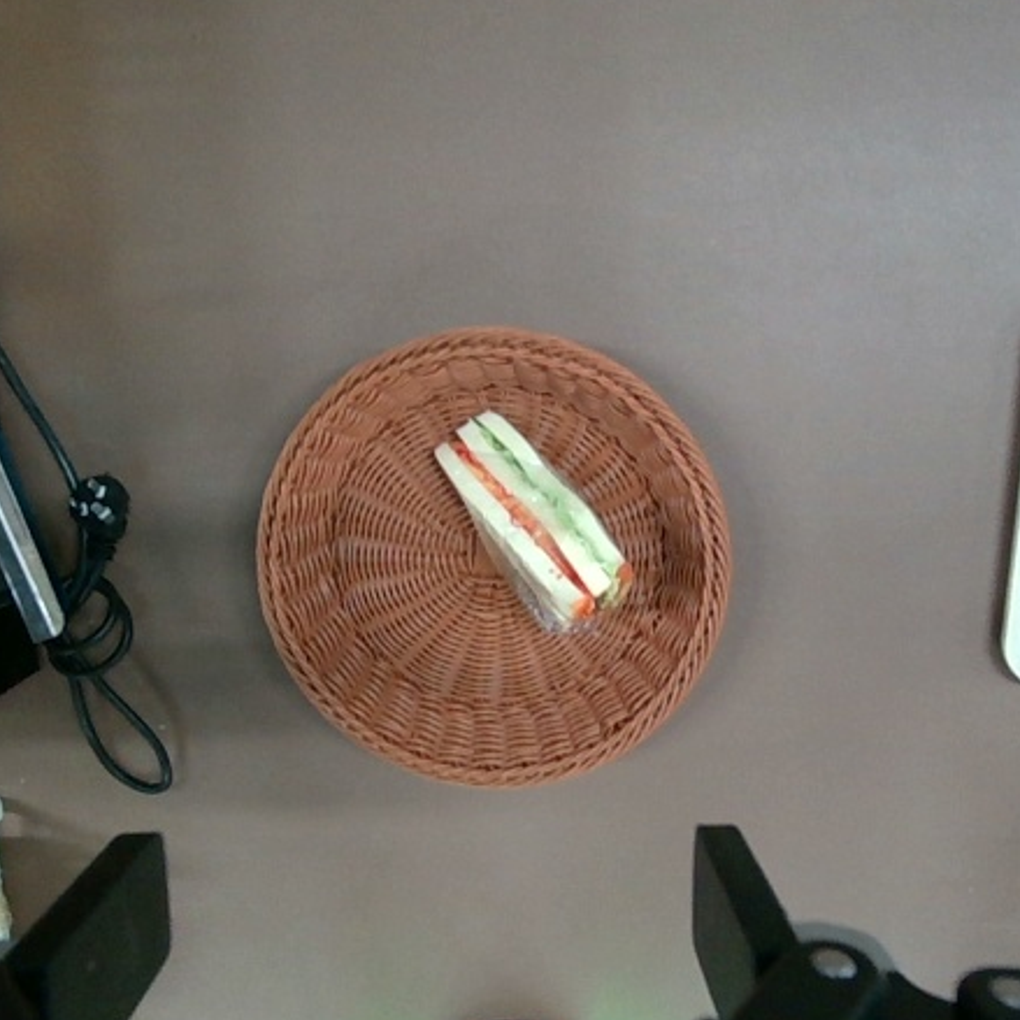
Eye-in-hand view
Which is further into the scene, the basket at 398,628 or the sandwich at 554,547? the basket
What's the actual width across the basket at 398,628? approximately 290 mm
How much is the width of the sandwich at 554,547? approximately 58 mm
